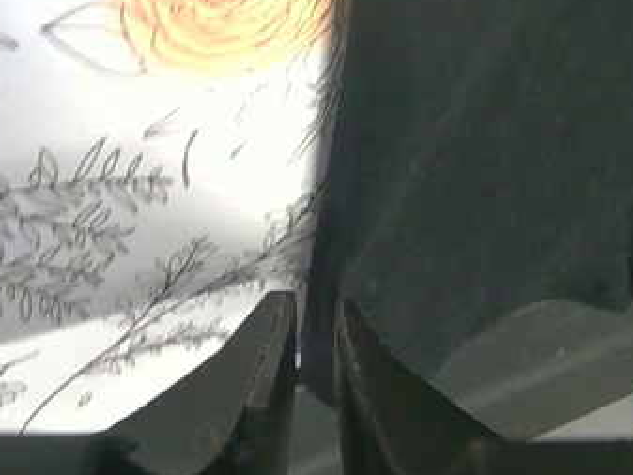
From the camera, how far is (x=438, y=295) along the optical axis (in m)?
0.188

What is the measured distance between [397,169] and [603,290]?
0.373ft

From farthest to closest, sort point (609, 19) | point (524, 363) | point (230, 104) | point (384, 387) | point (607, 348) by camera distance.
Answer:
point (607, 348)
point (524, 363)
point (609, 19)
point (230, 104)
point (384, 387)

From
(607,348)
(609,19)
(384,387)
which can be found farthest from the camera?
(607,348)

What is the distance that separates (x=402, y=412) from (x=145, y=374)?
0.093 meters

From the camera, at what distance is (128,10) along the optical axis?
10.0cm

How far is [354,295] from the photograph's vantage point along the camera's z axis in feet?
0.559

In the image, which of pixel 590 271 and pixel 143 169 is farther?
pixel 590 271

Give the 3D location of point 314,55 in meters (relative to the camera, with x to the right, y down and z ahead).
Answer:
(0.000, -0.030, 0.121)

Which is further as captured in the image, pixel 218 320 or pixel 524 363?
pixel 524 363

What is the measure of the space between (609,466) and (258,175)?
0.108 meters

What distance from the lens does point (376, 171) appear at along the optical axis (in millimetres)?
141

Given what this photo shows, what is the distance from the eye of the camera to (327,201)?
0.486 feet

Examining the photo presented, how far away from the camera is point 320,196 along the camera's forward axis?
0.148 meters

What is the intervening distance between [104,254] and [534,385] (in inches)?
8.16

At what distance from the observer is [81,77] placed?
0.104m

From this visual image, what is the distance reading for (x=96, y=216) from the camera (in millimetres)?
125

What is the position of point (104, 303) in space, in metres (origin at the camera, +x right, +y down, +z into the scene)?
(-0.041, 0.013, 0.142)

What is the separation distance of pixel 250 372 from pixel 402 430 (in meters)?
0.028

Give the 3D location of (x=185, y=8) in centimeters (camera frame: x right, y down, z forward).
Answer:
(-1.9, -3.3, 10.4)

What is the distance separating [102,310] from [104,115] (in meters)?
0.047

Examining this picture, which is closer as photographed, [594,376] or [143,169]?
[143,169]

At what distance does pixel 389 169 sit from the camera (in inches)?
5.58
